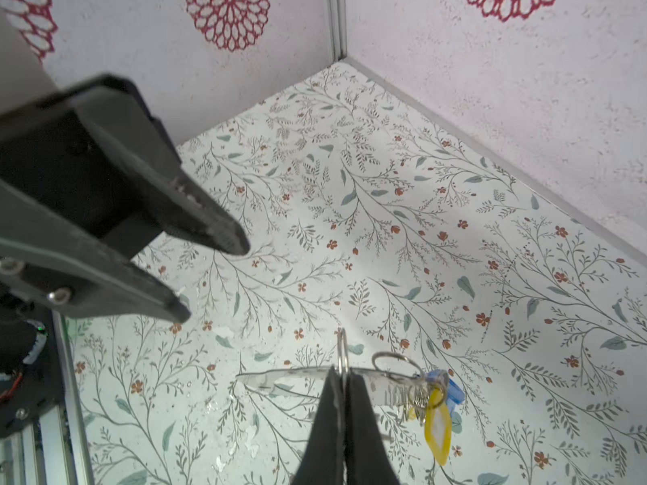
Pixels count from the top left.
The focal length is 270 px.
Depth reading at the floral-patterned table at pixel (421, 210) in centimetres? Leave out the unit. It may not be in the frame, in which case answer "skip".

44.2

